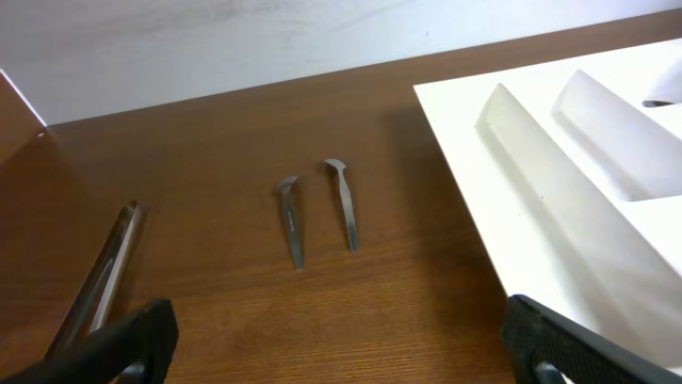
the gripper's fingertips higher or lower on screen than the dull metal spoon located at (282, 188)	lower
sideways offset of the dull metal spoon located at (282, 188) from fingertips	0.064 m to the left
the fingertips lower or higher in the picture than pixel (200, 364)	higher
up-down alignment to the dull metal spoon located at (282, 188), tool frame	0.087 m down
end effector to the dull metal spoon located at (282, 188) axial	0.266 m
